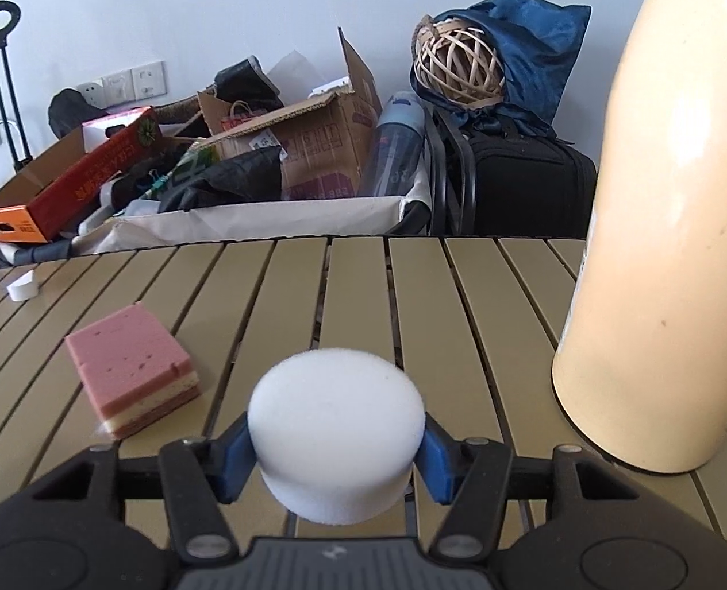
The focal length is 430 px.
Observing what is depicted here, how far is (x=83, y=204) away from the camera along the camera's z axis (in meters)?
0.565

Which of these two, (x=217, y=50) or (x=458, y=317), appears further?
(x=217, y=50)

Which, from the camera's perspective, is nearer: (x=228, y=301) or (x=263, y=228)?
(x=228, y=301)

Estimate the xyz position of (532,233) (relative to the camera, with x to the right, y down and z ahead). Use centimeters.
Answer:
(26.6, -9.8, 63.3)

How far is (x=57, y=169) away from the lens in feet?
2.266

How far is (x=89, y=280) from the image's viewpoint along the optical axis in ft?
1.361

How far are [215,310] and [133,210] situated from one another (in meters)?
0.283

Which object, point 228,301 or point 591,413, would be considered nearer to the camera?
point 591,413

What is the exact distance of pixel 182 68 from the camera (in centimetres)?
84.2

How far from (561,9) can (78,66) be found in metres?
1.116

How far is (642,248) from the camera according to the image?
165 millimetres

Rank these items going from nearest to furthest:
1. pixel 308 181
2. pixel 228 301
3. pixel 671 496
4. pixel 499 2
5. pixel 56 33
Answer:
pixel 671 496 < pixel 228 301 < pixel 308 181 < pixel 499 2 < pixel 56 33

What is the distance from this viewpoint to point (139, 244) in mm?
489

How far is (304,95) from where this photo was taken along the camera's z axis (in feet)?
2.585

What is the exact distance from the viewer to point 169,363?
0.798 feet

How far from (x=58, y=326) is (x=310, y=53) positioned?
781mm

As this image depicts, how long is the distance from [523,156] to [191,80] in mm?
756

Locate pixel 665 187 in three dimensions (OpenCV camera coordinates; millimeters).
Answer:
(129, -48, 145)

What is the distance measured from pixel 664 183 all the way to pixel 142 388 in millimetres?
293

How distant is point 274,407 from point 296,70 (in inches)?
31.32

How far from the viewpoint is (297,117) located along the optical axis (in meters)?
0.567

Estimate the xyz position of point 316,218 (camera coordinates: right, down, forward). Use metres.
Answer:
(-0.054, -0.089, 0.488)

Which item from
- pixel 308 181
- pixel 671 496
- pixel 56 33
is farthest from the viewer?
pixel 56 33
